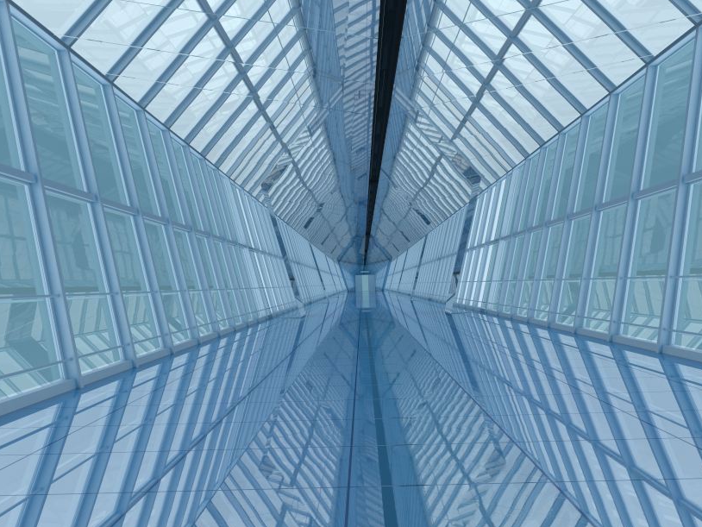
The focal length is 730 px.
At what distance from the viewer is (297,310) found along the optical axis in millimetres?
24855

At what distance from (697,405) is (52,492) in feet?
15.2

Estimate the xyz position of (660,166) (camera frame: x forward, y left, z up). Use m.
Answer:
(30.82, -12.92, 3.99)

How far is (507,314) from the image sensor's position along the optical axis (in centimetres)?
2093

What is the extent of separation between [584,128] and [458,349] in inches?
288

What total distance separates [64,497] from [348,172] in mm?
14962

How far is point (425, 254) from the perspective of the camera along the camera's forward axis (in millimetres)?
43941

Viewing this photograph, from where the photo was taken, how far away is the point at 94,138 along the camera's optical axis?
30603mm

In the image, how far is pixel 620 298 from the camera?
12.3 metres

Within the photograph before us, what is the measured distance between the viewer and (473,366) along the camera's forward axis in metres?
9.37

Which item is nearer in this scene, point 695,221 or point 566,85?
point 566,85

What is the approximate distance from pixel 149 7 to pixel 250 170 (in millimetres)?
13644

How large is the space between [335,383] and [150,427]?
8.44 ft

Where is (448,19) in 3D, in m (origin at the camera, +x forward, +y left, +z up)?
(7.50, -1.06, 2.55)

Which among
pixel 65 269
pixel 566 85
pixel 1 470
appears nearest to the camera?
pixel 1 470

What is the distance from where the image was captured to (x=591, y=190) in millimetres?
30380

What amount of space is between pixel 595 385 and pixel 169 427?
3.94 m

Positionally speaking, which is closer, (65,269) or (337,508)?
(337,508)

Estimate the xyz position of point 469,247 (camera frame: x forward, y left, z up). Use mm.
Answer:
(24817, -3880, 569)

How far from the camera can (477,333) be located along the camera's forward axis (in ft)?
49.2

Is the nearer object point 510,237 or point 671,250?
point 671,250

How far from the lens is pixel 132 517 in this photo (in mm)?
3689

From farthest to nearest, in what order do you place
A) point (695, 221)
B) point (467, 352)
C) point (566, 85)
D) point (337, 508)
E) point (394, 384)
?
point (695, 221) → point (566, 85) → point (467, 352) → point (394, 384) → point (337, 508)
